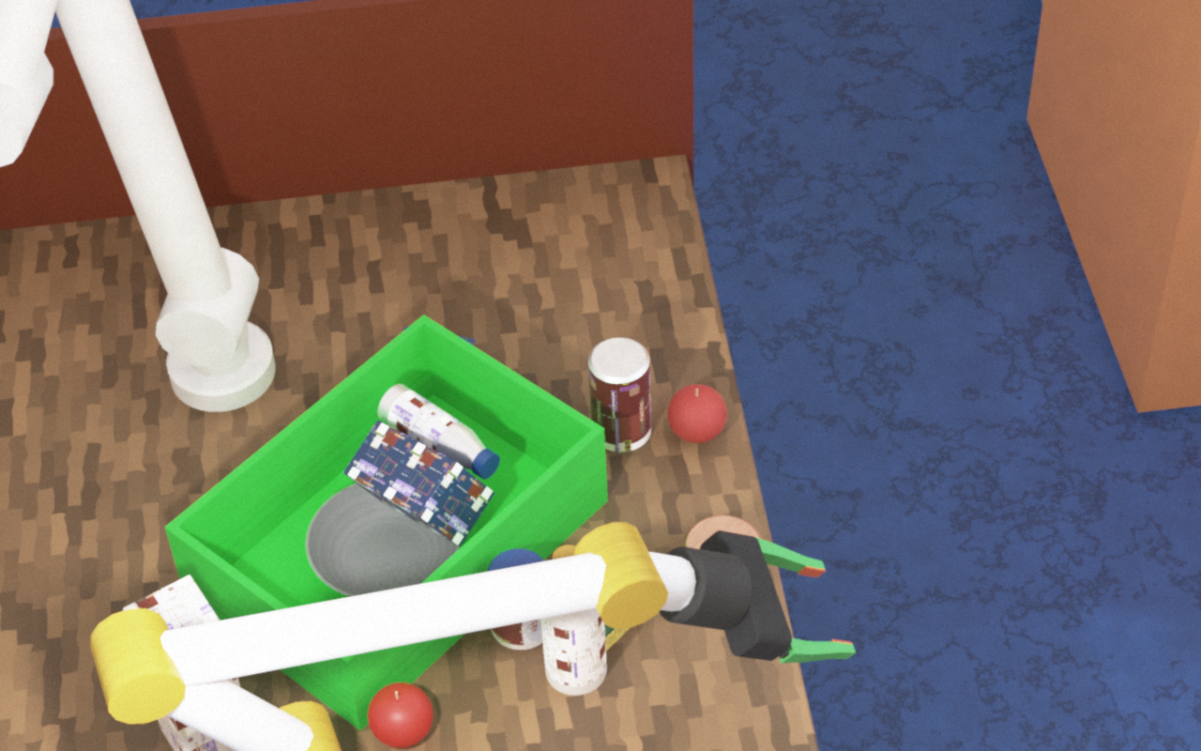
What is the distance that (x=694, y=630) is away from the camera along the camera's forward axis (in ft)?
7.737

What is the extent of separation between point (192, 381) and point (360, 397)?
22.1 cm

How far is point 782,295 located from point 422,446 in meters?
1.349

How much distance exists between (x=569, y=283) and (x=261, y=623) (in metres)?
0.857

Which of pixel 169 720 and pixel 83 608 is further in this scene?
pixel 83 608

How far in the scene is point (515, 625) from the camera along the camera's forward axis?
231.1cm

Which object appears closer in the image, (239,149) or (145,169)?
(145,169)

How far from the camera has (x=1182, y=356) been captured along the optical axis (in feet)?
10.926

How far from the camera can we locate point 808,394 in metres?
3.464

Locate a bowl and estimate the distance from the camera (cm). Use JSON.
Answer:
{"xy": [371, 545], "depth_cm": 243.7}

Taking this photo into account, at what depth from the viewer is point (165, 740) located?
2.290 m

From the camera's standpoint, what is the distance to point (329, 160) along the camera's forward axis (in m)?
2.773

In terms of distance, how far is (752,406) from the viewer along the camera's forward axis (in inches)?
135.93

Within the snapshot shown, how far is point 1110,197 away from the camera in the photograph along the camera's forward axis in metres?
3.426

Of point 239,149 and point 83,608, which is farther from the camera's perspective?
point 239,149

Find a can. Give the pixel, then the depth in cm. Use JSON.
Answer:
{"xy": [620, 392], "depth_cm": 244.3}

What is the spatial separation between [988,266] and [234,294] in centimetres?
151.8

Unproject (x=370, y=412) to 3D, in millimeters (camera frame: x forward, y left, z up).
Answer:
(2499, 251, -40)

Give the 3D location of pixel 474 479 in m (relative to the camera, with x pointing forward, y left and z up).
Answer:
(2.355, 0.130, -0.107)
